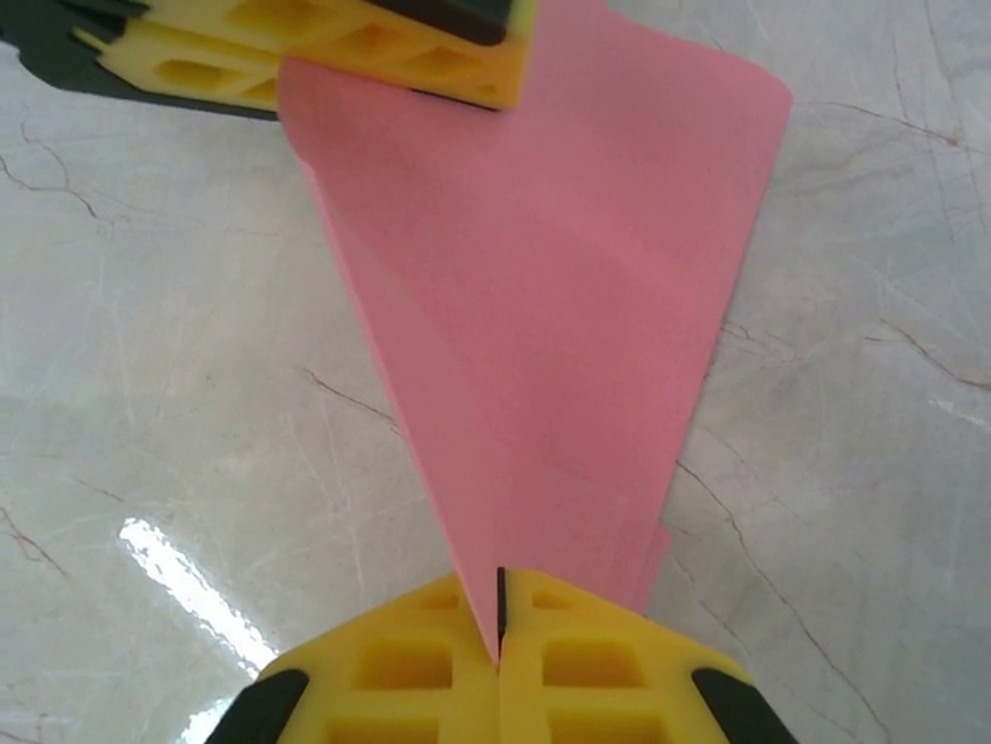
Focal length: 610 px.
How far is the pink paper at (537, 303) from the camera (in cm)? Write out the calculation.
Physical span: about 8.5 cm
Opposite edges: (381, 365), (753, 219)
Span in pixels = sqrt((753 - 381)^2 + (365 - 219)^2) = 400 px
Depth = focal length * physical span / span in pixels = 610 * 8.5 / 400 = 13.0 cm
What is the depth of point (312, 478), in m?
0.12
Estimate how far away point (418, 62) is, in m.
0.09
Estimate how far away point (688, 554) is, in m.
0.11
